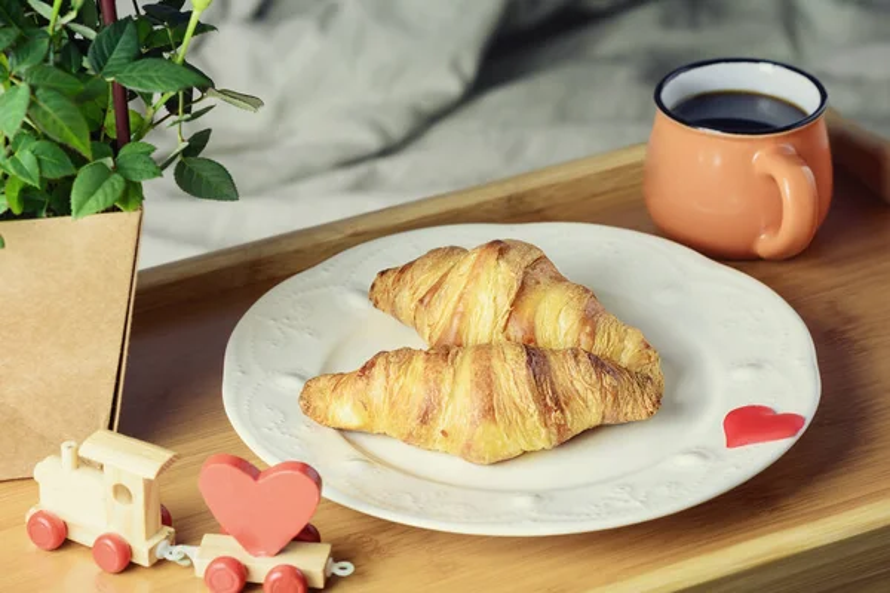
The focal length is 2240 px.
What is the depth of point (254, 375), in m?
0.952
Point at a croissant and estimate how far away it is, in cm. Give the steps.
Position in the image: (481, 399)
Opposite edges: (300, 399), (659, 396)
Apparent size = sqrt((659 - 300)^2 + (399 - 396)^2) = 359 px
True size ≈ 14.5 cm
Distance = focal length * true size / apparent size = 2240 * 14.5 / 359 = 90.5 cm
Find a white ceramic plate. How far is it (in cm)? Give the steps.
Position in the image: (561, 481)
Opposite edges: (223, 392), (819, 383)
Apparent size = sqrt((819 - 223)^2 + (392 - 383)^2) = 596 px
True size ≈ 25.2 cm
Distance = focal length * true size / apparent size = 2240 * 25.2 / 596 = 94.7 cm
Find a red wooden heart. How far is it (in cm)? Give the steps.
Position in the image: (260, 500)
Opposite edges: (198, 484), (313, 513)
Apparent size = sqrt((313 - 198)^2 + (513 - 484)^2) = 119 px
True size ≈ 4.5 cm
Distance = focal length * true size / apparent size = 2240 * 4.5 / 119 = 84.7 cm
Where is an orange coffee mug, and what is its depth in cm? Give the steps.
Position in the image: (739, 159)
Opposite edges: (732, 58), (746, 258)
Apparent size = sqrt((746 - 732)^2 + (258 - 58)^2) = 200 px
True size ≈ 9.6 cm
Distance = focal length * true size / apparent size = 2240 * 9.6 / 200 = 107.5 cm
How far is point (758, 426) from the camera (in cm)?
90.9
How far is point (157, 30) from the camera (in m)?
0.924
